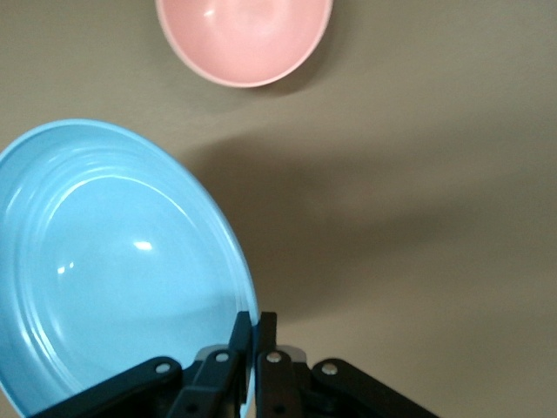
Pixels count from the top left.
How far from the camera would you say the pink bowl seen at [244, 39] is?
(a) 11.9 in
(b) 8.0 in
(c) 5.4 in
(a) 11.9 in
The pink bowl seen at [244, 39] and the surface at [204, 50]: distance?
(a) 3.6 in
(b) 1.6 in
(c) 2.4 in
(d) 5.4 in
(b) 1.6 in
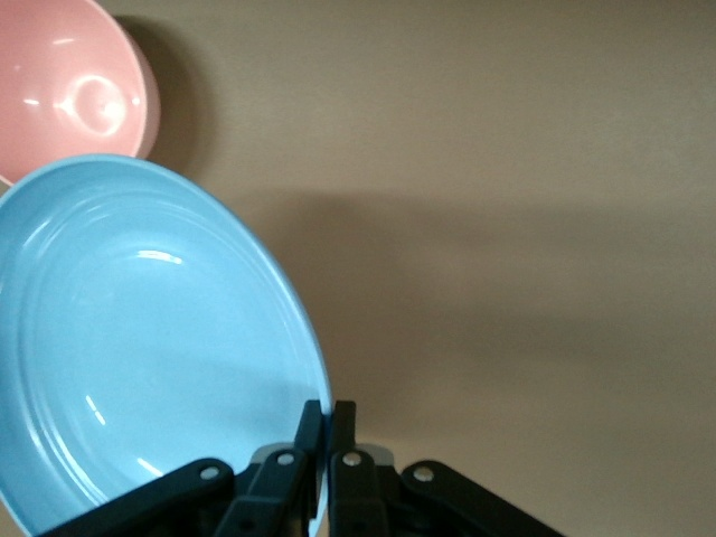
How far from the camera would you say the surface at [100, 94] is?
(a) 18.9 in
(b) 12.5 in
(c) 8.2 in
(b) 12.5 in
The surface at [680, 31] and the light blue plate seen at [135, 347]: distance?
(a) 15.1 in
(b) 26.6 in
(a) 15.1 in
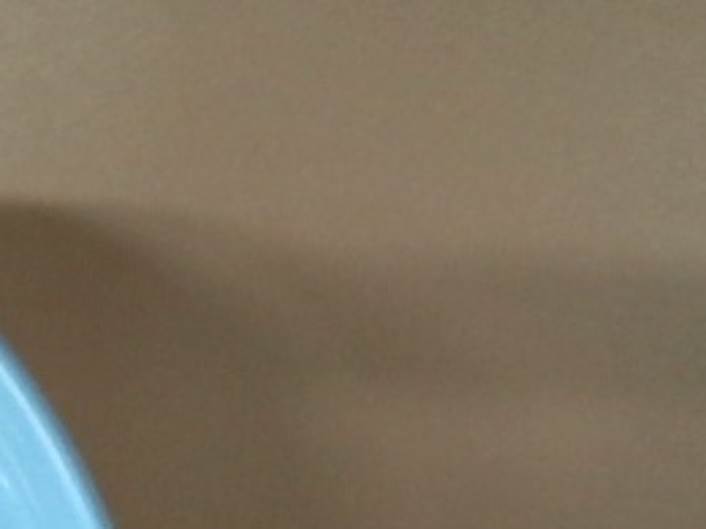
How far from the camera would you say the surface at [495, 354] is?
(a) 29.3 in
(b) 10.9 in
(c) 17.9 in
(b) 10.9 in
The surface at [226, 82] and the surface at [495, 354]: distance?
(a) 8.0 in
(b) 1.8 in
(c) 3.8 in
(c) 3.8 in
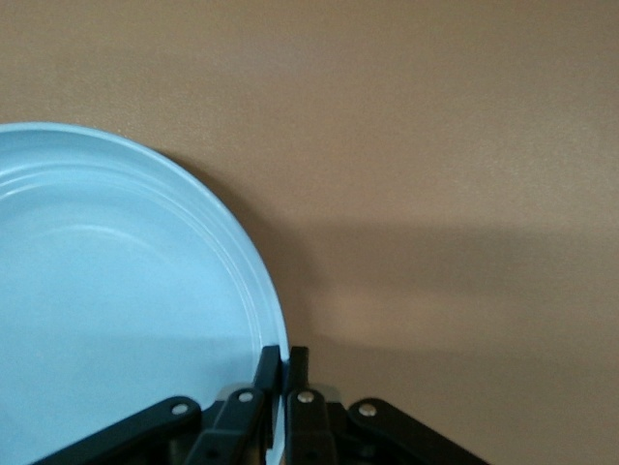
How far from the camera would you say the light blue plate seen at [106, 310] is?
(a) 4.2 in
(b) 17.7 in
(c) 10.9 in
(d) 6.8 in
(d) 6.8 in
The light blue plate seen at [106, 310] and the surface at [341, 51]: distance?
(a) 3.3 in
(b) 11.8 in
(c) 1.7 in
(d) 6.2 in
(d) 6.2 in
